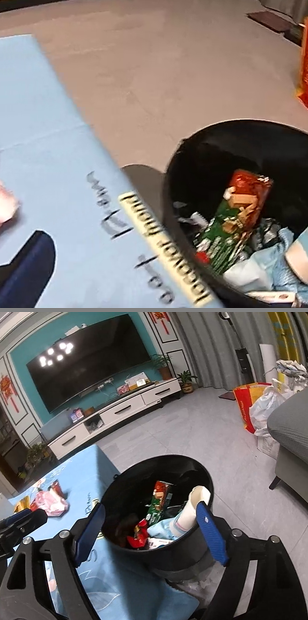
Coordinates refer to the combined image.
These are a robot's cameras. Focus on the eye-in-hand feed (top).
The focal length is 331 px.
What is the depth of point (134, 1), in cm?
183.7
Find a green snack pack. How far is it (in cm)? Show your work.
Position in the image: (235, 222)
Edges: (216, 210), (252, 230)
Apparent span = √((252 - 216)² + (230 - 210)²) = 41 px
Physical span ≈ 4.6 cm
Distance = focal length × physical span / apparent span = 331 × 4.6 / 41 = 37.1 cm
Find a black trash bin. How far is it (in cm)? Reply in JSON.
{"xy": [197, 147], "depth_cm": 32.8}
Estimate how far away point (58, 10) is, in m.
1.608
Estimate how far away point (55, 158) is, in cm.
28.3
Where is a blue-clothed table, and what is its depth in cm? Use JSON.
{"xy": [68, 206], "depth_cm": 24.8}
